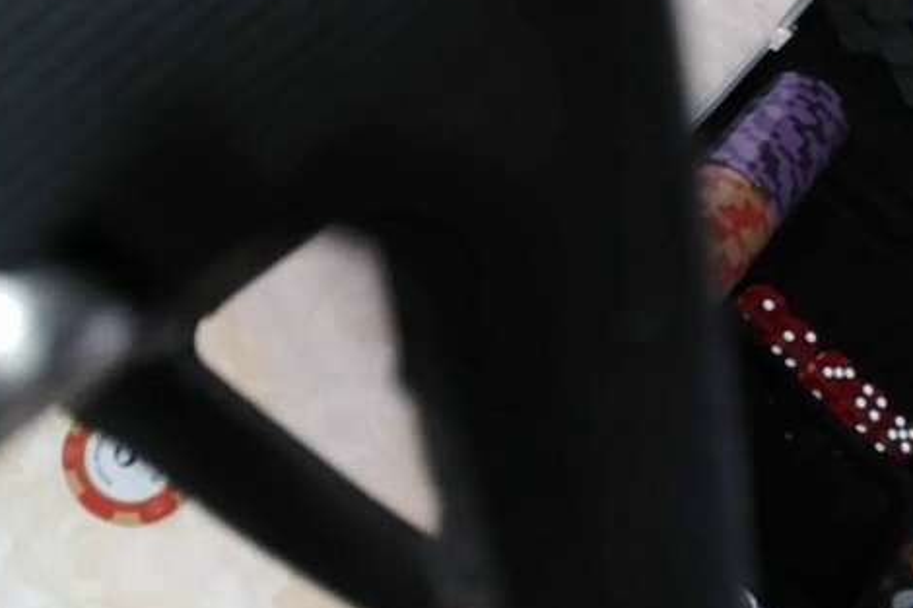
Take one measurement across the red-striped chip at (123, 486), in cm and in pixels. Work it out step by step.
Real span ≈ 3.6 cm
Endpoints: (63, 456), (174, 512)
Span in the image = sqrt((174 - 63)^2 + (512 - 456)^2) = 124 px
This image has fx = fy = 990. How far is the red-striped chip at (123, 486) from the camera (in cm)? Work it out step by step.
Distance from the camera = focal length * real span / span in the image = 990 * 3.6 / 124 = 28.7 cm
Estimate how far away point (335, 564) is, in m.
0.109
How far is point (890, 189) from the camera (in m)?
0.378
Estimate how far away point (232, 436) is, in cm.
11.0
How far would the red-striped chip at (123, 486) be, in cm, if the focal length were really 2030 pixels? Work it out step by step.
Distance from the camera = focal length * real span / span in the image = 2030 * 3.6 / 124 = 58.9 cm
